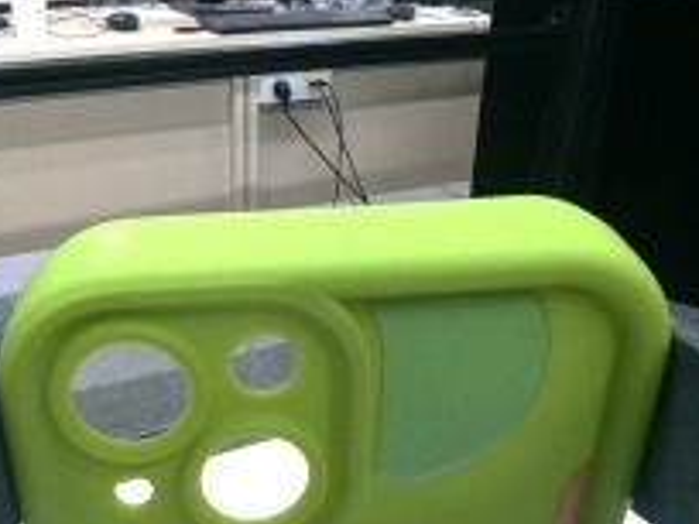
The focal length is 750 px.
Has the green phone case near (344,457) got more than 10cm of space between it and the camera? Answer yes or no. No
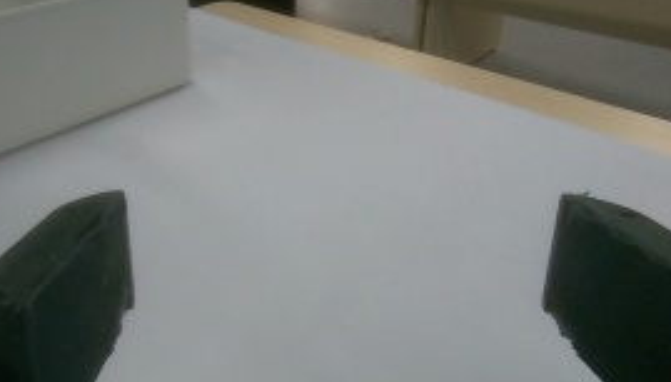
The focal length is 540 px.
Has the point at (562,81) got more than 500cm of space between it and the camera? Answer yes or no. No
